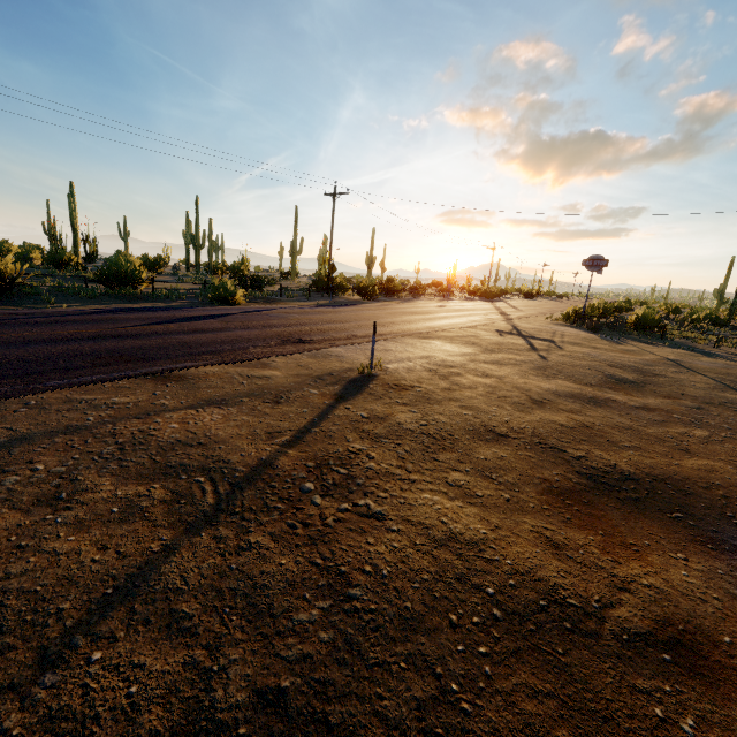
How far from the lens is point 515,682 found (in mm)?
2168

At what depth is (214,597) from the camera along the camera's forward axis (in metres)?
2.43

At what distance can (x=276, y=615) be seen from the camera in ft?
7.69

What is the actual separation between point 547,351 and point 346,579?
12904mm

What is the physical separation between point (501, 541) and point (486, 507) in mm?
524

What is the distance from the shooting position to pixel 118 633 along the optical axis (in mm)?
2133

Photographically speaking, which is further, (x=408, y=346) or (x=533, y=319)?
(x=533, y=319)

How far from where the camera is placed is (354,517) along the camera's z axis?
337cm

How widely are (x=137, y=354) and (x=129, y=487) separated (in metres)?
4.87

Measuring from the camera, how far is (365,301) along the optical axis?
1124 inches

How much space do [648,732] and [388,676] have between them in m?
1.43

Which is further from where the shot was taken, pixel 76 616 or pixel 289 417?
pixel 289 417

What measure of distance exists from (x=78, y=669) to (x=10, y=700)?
0.85 feet

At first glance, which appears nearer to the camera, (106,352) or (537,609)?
(537,609)

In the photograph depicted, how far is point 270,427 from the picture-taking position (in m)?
4.92

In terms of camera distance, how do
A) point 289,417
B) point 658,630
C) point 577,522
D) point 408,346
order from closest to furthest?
point 658,630 < point 577,522 < point 289,417 < point 408,346

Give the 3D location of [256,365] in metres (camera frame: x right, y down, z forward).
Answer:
(-2.35, -0.06, 7.70)

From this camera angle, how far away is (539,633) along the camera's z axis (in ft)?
8.18

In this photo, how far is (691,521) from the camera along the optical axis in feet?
13.6

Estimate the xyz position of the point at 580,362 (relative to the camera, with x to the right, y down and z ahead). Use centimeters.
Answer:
(701, -21, 1216)

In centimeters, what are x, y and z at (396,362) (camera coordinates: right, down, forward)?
(71, -16, 923)

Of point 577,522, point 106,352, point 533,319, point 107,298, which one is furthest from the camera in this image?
point 533,319

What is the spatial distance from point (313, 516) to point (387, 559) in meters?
0.78
